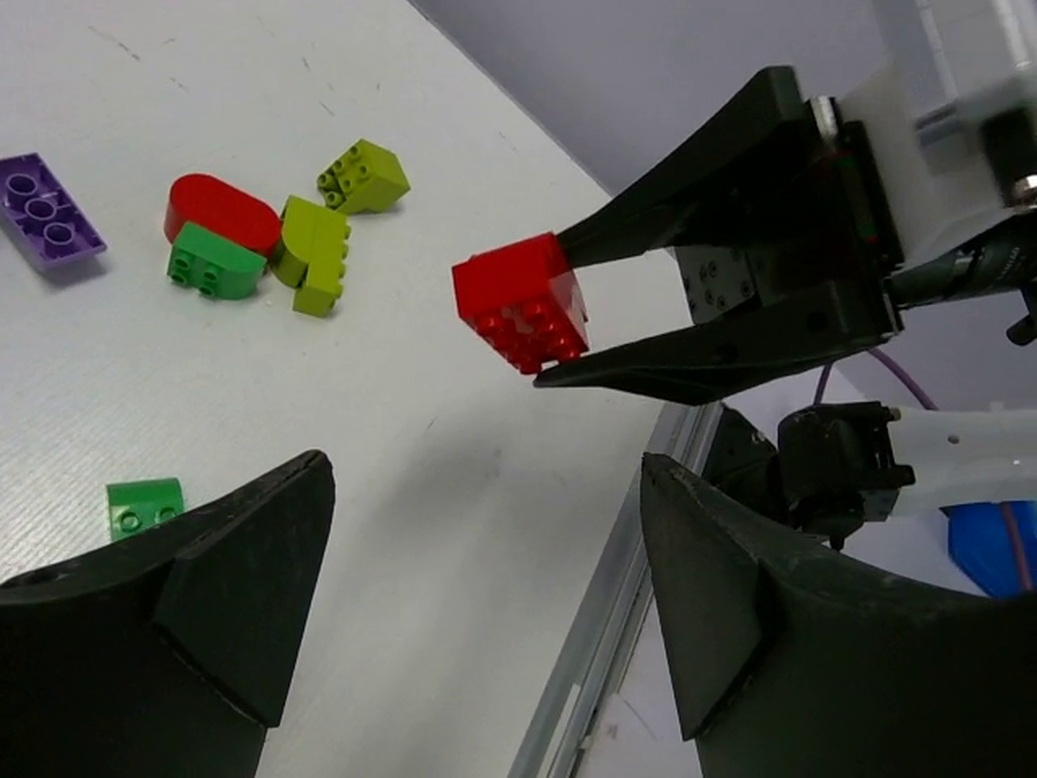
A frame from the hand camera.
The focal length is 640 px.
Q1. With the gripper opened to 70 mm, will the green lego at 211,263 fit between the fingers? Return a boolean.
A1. True

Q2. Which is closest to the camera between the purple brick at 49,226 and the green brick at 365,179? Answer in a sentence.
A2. The nearer one is the purple brick.

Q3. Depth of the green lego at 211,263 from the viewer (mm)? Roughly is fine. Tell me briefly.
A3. 356 mm, roughly.

